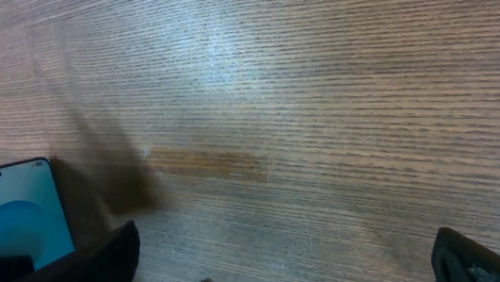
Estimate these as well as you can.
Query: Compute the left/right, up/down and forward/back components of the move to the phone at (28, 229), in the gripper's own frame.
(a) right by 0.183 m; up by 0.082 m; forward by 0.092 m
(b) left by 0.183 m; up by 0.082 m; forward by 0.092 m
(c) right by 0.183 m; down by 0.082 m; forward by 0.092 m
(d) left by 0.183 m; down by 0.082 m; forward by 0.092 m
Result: (d) left by 0.183 m; down by 0.082 m; forward by 0.092 m
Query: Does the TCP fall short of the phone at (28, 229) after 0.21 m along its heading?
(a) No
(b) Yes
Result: (a) No
